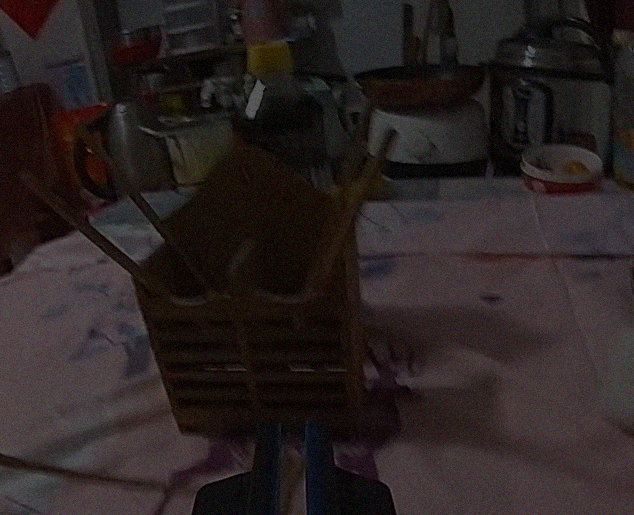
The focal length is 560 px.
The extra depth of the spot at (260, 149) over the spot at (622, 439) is 6.7cm.
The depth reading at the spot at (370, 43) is 243.6cm.
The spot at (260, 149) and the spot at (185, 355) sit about 15.2cm from each other.
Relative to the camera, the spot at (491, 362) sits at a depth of 42.8cm.
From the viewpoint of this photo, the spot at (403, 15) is 234.6cm away.
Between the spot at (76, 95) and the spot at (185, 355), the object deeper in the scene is the spot at (76, 95).
